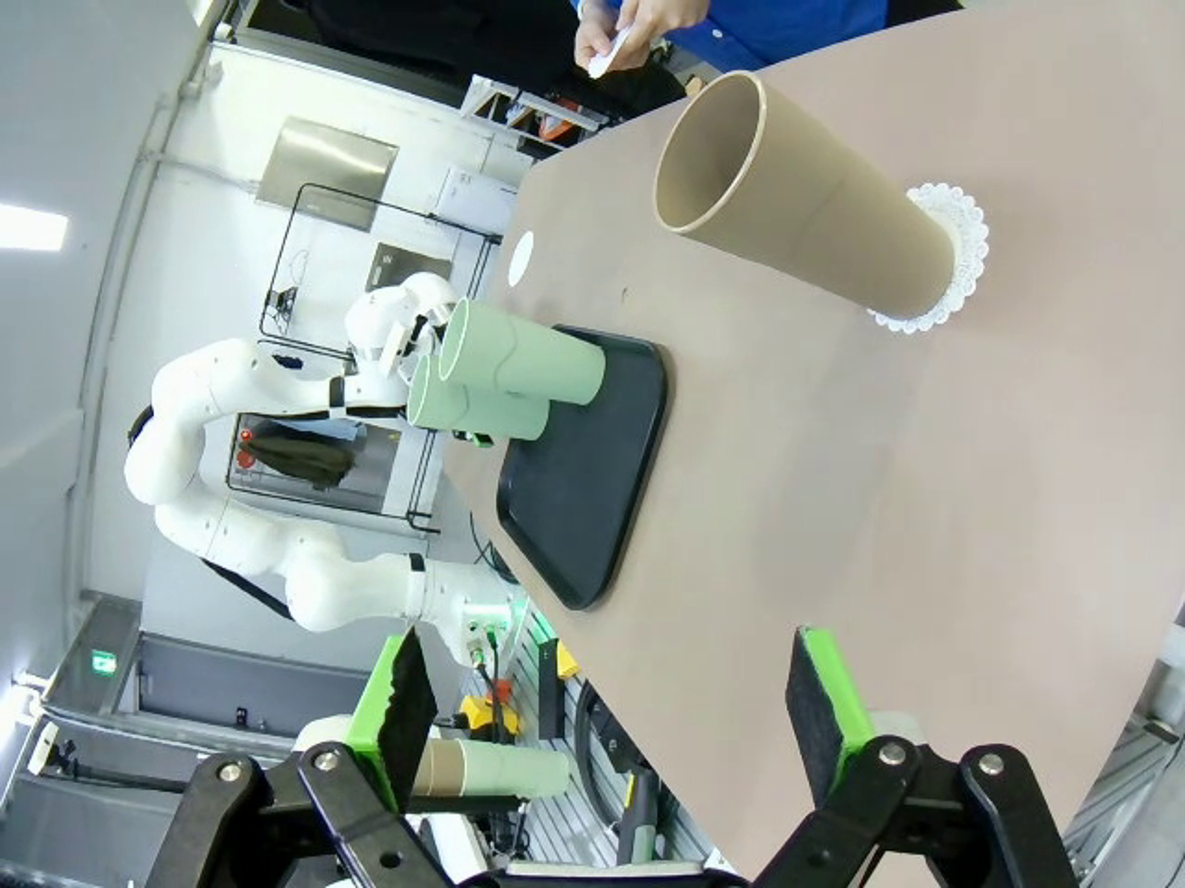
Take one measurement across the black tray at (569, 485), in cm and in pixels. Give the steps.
Physical size ≈ 26.1 cm
Opposite edges: (542, 574), (617, 337)
Size in pixels = √((617 − 542)² + (574 − 337)²) = 249 px
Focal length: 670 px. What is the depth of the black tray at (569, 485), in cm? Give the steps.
Distance from the camera = focal length × physical size / size in pixels = 670 × 26.1 / 249 = 70.2 cm
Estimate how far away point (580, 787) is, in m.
0.850
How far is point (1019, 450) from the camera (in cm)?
28.1
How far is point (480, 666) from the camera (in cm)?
108.3
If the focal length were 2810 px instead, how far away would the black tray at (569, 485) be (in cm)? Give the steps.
Distance from the camera = focal length × physical size / size in pixels = 2810 × 26.1 / 249 = 294.5 cm
